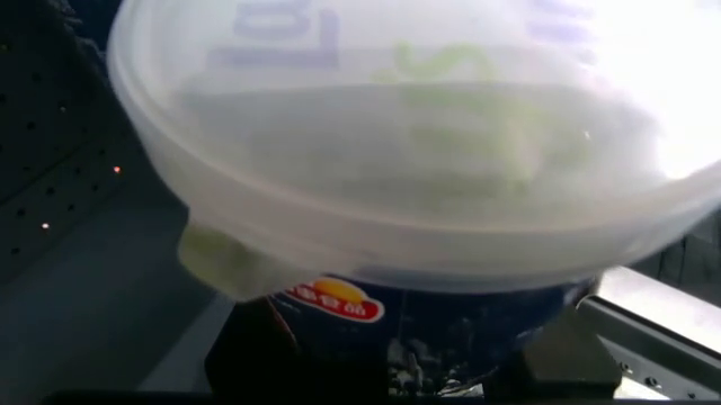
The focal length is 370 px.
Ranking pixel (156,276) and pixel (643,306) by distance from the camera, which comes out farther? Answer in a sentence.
When pixel (156,276) and pixel (643,306) are compared by camera distance, the farther is pixel (643,306).

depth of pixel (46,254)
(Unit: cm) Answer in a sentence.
The range from the camera to pixel (46,254) is 31.4 centimetres.

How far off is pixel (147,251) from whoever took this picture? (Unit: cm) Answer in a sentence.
From the viewpoint of this photo, pixel (147,251) is 31.4 centimetres away.

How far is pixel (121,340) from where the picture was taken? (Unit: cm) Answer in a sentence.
The distance from the camera to pixel (121,340) is 27.1 centimetres.

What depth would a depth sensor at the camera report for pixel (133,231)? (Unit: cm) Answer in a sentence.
Seen from the camera, pixel (133,231) lies at a depth of 32.5 centimetres.

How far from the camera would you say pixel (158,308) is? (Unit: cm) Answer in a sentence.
The estimated depth of pixel (158,308) from the camera is 28.5 centimetres.

